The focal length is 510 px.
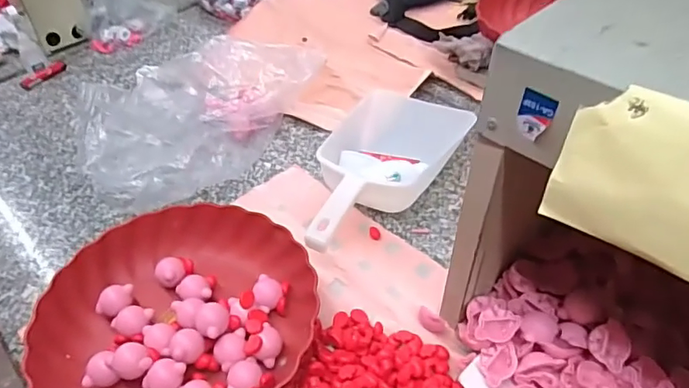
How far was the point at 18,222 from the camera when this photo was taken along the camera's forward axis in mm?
570

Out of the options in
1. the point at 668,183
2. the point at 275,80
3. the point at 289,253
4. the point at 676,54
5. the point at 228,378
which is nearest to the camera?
the point at 668,183

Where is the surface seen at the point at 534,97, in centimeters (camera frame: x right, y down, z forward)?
(10.2, -5.1, 28.4)

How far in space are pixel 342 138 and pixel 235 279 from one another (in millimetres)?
217

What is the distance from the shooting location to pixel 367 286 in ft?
1.629

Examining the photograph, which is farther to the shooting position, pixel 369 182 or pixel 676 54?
pixel 369 182

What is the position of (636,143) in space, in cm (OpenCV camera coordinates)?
(13.4, -2.3, 24.3)

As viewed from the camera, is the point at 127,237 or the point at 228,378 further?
the point at 127,237

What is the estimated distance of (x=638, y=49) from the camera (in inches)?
10.66

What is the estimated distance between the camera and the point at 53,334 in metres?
0.430

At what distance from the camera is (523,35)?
28.2cm

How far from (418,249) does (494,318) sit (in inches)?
5.30

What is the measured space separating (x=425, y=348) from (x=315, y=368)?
9.7 centimetres

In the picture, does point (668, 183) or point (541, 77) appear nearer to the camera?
point (668, 183)

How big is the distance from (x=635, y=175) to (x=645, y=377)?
229mm

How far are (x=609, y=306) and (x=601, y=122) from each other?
0.220m

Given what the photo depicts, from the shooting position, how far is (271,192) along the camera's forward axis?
598 mm

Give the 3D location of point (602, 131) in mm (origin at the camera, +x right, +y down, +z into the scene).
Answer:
(123, -29, 252)

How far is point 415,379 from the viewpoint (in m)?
0.404

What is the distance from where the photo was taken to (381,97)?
67.3 cm

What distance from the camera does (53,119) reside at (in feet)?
2.347

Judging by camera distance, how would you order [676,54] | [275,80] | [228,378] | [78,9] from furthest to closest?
1. [78,9]
2. [275,80]
3. [228,378]
4. [676,54]

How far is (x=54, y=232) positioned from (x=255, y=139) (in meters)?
0.262
